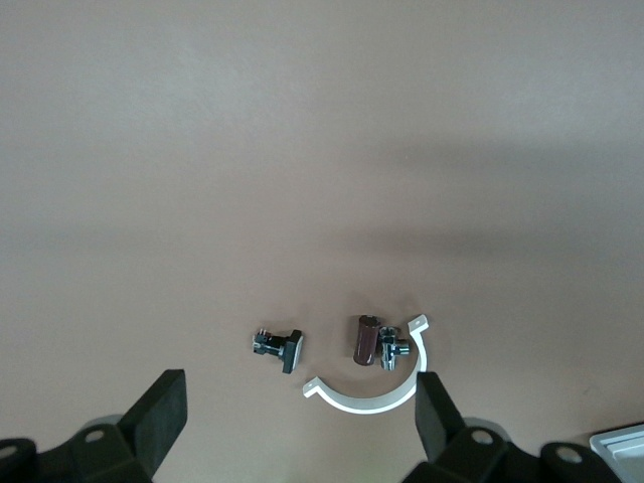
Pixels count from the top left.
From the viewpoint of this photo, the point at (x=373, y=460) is 604 mm away.
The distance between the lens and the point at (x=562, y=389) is 555 mm.
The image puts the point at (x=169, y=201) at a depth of 487 mm.
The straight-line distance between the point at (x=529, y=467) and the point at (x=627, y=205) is 501 mm.
